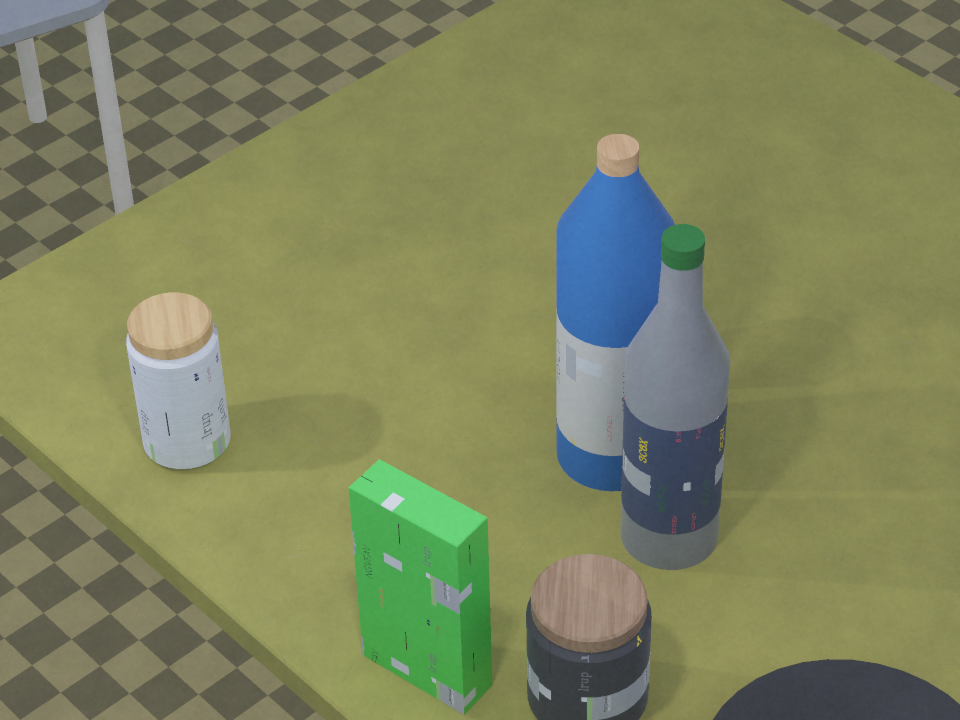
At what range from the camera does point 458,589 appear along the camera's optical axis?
1.650m

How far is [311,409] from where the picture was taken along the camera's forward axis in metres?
1.979

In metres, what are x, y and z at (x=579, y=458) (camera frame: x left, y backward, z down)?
(-0.078, -1.892, 0.077)

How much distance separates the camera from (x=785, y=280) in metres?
2.082

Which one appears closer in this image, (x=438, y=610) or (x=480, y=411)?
(x=438, y=610)

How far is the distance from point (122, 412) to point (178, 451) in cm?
9.4

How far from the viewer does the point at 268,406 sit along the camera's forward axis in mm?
1982

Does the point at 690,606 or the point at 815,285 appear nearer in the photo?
the point at 690,606

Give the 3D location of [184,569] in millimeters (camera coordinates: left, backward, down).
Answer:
(228, -1853, 161)

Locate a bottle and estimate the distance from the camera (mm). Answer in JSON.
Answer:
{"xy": [603, 307], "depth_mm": 1771}

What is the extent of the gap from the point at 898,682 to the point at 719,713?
0.134 metres

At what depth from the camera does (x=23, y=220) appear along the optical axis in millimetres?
3587

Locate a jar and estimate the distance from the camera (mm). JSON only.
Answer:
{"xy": [588, 641], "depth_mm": 1649}

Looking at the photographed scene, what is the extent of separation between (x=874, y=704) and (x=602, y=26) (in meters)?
0.870

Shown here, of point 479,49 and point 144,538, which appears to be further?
point 479,49

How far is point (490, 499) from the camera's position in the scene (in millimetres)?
1900

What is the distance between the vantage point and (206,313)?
1.864 m

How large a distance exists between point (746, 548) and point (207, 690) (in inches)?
48.25

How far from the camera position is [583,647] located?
1653 mm
